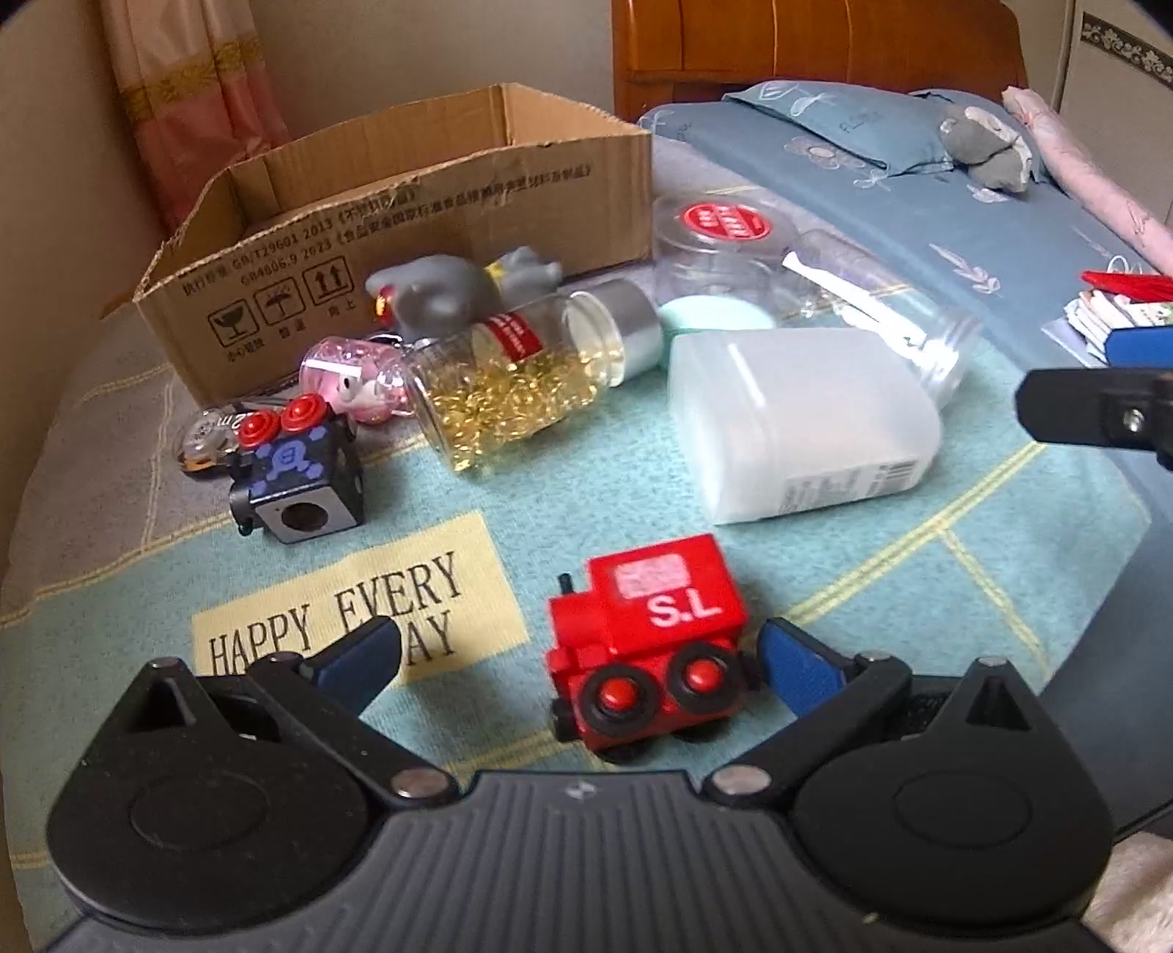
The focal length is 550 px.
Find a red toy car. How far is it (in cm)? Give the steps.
Position in the image: (645, 660)
Opposite edges: (549, 672), (741, 629)
Size in pixels = √((741 − 549)² + (672 − 629)²) = 197 px
Actual size ≈ 4.9 cm
Depth = focal length × actual size ÷ size in pixels = 550 × 4.9 ÷ 197 = 13.7 cm
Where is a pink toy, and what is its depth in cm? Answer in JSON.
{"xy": [356, 375], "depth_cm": 19.8}
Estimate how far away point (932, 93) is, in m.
0.941
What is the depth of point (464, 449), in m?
0.182
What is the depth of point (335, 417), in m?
0.191
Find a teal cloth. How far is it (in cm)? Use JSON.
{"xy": [943, 574], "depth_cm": 16.0}
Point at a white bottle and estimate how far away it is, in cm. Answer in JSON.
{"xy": [788, 418], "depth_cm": 15.2}
